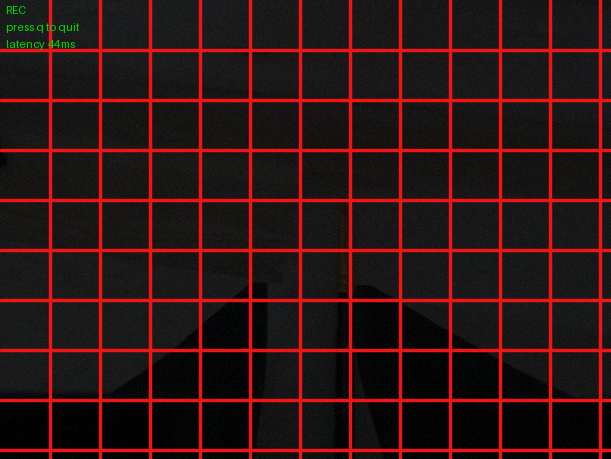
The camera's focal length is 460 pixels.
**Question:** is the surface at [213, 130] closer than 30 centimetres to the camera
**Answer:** yes

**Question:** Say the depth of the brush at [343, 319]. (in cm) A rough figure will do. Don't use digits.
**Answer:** thirteen centimetres

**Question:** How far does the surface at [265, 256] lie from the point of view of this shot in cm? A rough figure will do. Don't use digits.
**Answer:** fourteen centimetres

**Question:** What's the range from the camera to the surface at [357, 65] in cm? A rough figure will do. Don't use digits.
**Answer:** eighteen centimetres

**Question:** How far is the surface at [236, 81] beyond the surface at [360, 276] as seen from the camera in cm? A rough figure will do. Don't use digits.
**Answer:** four centimetres

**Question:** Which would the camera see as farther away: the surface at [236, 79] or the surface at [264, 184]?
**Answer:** the surface at [236, 79]

